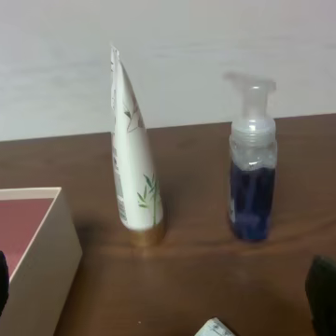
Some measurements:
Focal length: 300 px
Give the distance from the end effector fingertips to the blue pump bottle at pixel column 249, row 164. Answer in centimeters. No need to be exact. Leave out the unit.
21
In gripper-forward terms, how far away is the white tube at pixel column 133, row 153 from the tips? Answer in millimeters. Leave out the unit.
196
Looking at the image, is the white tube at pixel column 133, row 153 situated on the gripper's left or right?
left
